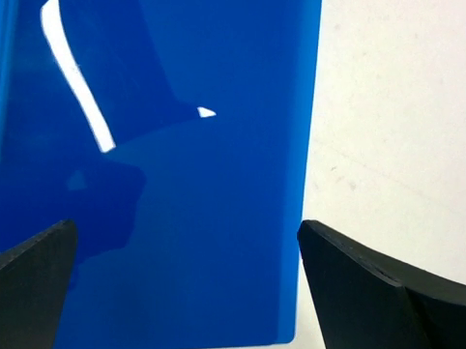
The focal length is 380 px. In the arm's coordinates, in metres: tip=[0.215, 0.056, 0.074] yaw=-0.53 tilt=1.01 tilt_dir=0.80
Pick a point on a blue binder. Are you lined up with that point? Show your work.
Blue binder: at (114, 85)
Spot straight below the gripper: (135, 228)
Offset right in the image ≈ -0.014 m
Offset up in the image ≈ 0.089 m
Image right, in the arm's axes = (cos(yaw), sin(yaw)) = (cos(-0.53), sin(-0.53)) = (0.863, -0.506)
Image up, in the arm's axes = (-sin(yaw), cos(yaw)) = (0.506, 0.863)
Move = offset right · image right + offset up · image up = -0.014 · (0.863, -0.506) + 0.089 · (0.506, 0.863) = (0.033, 0.084) m
New position = tip + move = (0.215, 0.056) + (0.033, 0.084) = (0.248, 0.140) m
Distance to move = √(0.033² + 0.084²) = 0.090 m
Lined up (within 0.02 m)? 0.090 ≥ 0.02, so no
